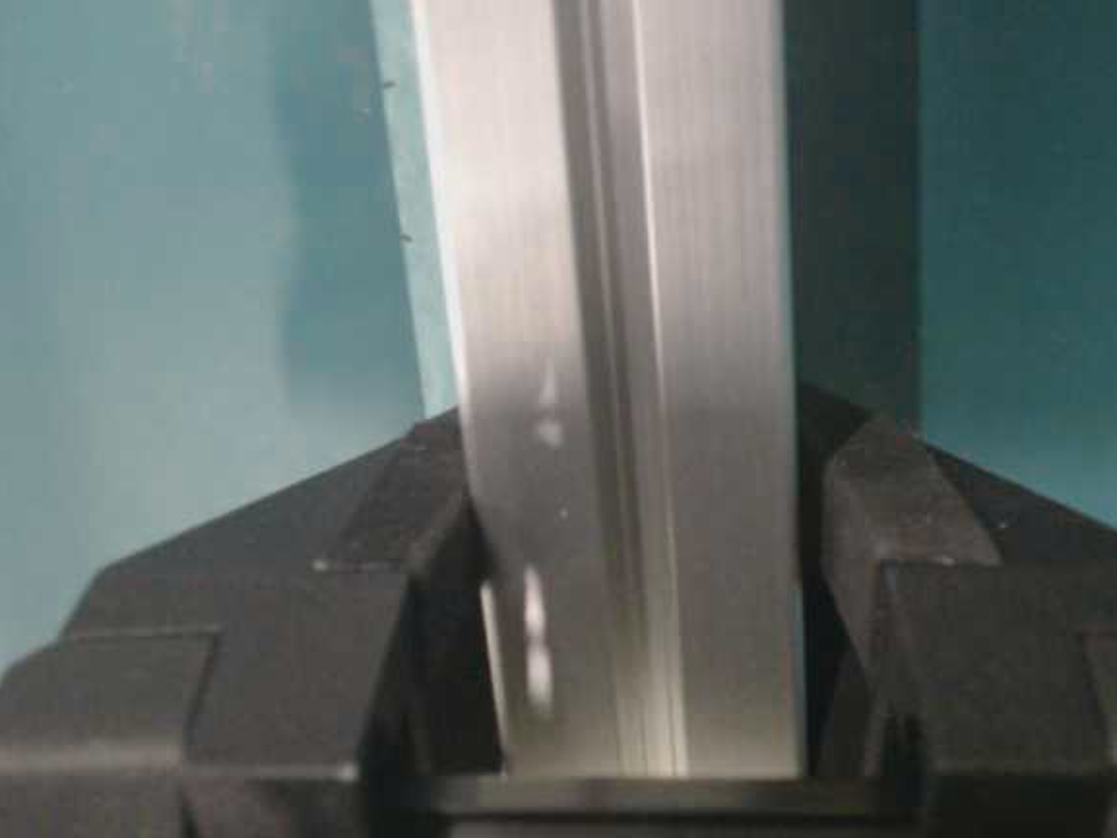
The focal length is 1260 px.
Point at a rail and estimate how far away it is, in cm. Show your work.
Location: (598, 198)
Edge pixels: (453, 349), (790, 337)
Span in the image = √((790 - 453)² + (349 - 337)²) = 337 px
Actual span ≈ 3.0 cm
Distance from the camera = focal length · actual span / span in the image = 1260 · 3.0 / 337 = 11.2 cm
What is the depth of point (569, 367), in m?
0.11
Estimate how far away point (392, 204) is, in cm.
16.5
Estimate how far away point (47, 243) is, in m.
0.17
